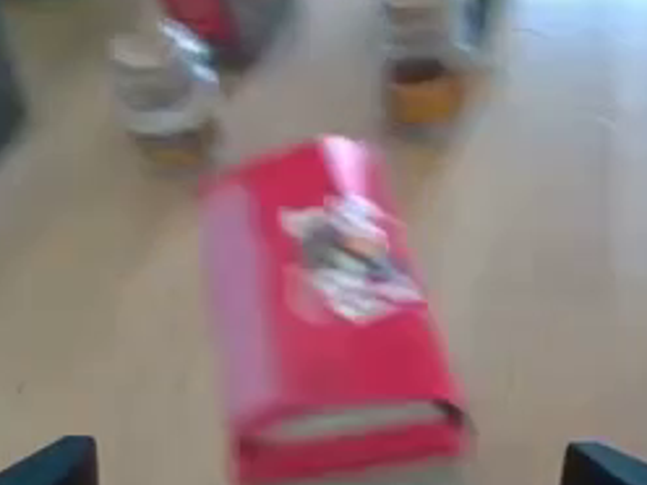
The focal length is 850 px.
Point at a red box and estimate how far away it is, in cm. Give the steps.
Pixel: (340, 395)
Edge pixels: (231, 441), (448, 374)
Size in the image = √((448 - 231)² + (441 - 374)²) = 227 px
Physical size ≈ 3.7 cm
Depth = focal length · physical size / size in the image = 850 · 3.7 / 227 = 13.9 cm
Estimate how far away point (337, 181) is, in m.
0.166
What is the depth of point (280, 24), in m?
0.417
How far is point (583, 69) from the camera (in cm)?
35.8
